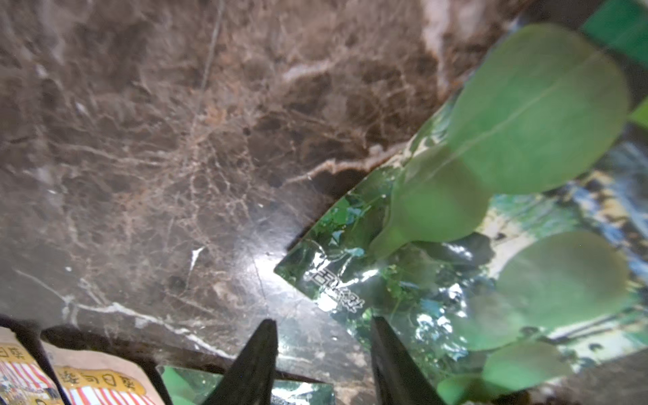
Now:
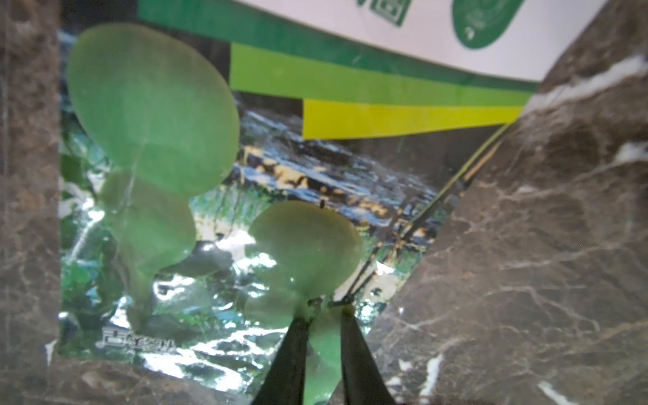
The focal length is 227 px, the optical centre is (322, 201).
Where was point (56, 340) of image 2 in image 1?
[203, 247]
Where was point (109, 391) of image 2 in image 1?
[231, 304]
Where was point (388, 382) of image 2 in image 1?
moved
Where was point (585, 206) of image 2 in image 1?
out of view
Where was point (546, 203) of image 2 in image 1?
out of view
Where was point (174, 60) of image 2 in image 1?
moved
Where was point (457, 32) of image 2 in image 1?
out of view
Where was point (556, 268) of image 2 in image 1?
out of view
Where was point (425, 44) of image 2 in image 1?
out of view
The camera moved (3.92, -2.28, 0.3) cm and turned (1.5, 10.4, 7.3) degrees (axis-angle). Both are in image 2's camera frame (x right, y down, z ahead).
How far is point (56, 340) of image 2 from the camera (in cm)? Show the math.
Same point in image 1: (203, 247)
Lens distortion: small, but non-square pixels can throw off triangulation
Estimated depth ≈ 9.8 cm
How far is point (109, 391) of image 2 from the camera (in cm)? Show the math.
Same point in image 1: (231, 304)
Lens distortion: small, but non-square pixels can throw off triangulation
Estimated depth ≈ 10.9 cm
